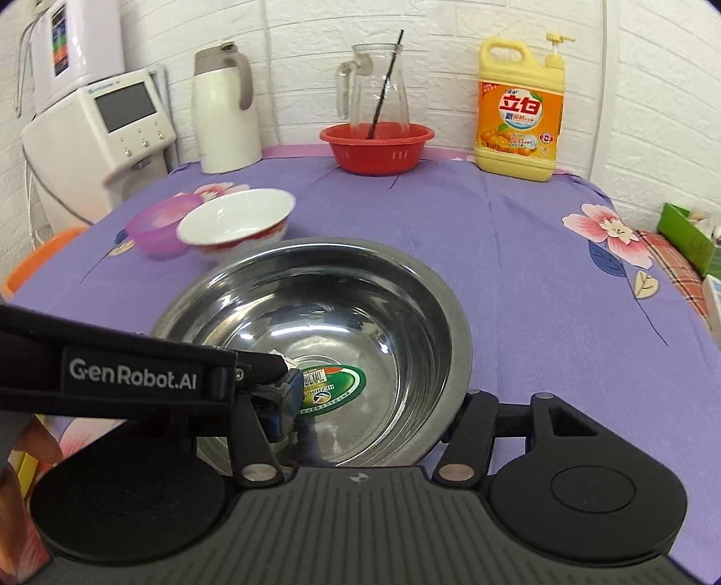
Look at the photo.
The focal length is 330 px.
How much more depth does the white jug kettle at <225, 113> have than the yellow detergent bottle at <521, 117>? (in centimetres) Just the number.
8.7
Tell me: the red basket at <376, 149> or the white bowl at <235, 221>, which is nearer the camera?
white bowl
the depth at the steel bowl at <361, 306>? (in centimetres) Just the number.
16.5
Work out how far the white jug kettle at <225, 113> is from the steel bowl at <361, 306>. (in centimetres) Just the number.
54.2
